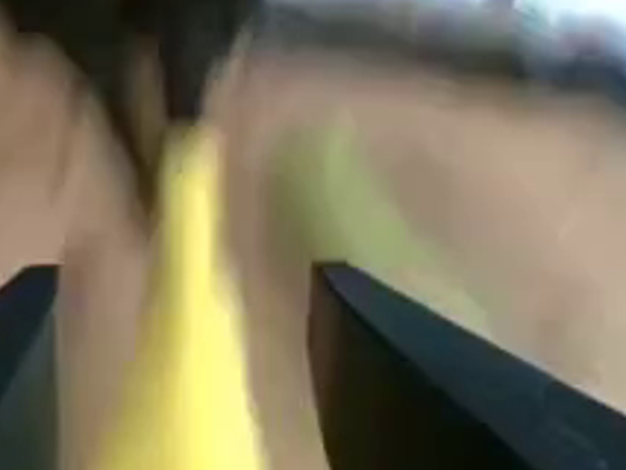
<question>What depth does the camera see the spot at pixel (474, 254) at?
a: 199.5 cm b: 104.0 cm c: 54.2 cm d: 382.6 cm</question>
<answer>c: 54.2 cm</answer>
<question>Range to the spot at pixel (395, 151)?
a: 85.4 cm b: 121.0 cm c: 42.5 cm d: 60.3 cm</question>
<answer>d: 60.3 cm</answer>
<question>What's the camera depth reading for the spot at pixel (274, 403)?
a: 24.1 cm b: 41.8 cm</question>
<answer>b: 41.8 cm</answer>
<question>Taking depth into account, what's the distance between the spot at pixel (268, 436) and the spot at pixel (274, 403) in cm?</question>
<answer>1.7 cm</answer>
<question>I want to know how far the spot at pixel (268, 436) is from the camera.
a: 153.4 cm b: 78.8 cm c: 298.7 cm d: 40.5 cm</question>
<answer>d: 40.5 cm</answer>
<question>Which is the far one, the spot at pixel (242, 233) or the spot at pixel (618, 139)?
a: the spot at pixel (242, 233) b: the spot at pixel (618, 139)</question>
<answer>b: the spot at pixel (618, 139)</answer>
<question>distance camera the spot at pixel (263, 163)
a: 27.2 cm b: 55.1 cm</question>
<answer>b: 55.1 cm</answer>
